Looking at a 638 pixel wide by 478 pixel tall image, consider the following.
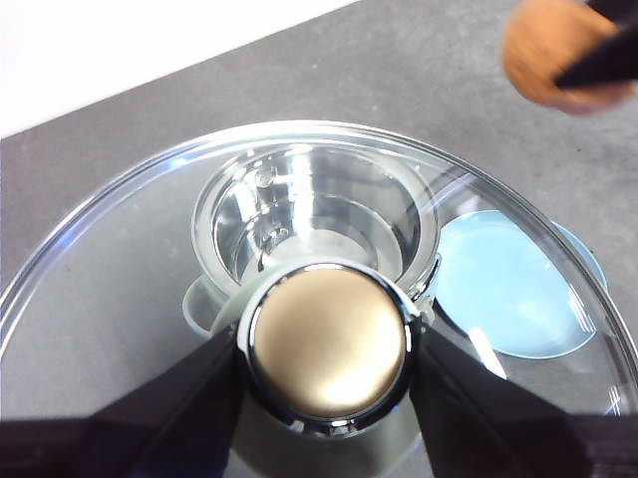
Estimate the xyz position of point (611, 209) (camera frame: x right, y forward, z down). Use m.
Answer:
(0.383, 0.612, -0.040)

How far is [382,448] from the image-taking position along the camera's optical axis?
0.380ft

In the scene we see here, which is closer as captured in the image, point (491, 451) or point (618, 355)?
point (491, 451)

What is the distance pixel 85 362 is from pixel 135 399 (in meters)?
0.478

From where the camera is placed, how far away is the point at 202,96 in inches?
29.53

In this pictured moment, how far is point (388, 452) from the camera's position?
11.7cm

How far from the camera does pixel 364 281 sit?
0.371ft

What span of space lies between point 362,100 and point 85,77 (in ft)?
1.436

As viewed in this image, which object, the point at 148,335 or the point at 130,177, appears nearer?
the point at 130,177

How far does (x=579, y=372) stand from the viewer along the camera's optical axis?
1.591 ft

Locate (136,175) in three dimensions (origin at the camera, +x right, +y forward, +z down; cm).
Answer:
(-7.5, 18.0, -2.5)

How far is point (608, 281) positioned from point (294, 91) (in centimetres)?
53.6

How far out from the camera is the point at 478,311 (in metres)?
0.519

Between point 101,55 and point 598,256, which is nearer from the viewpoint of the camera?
point 598,256

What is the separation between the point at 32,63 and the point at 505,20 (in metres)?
0.819

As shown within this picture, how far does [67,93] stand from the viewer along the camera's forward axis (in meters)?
0.710

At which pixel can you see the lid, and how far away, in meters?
(121,270), 0.559 meters

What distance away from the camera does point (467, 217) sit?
584mm
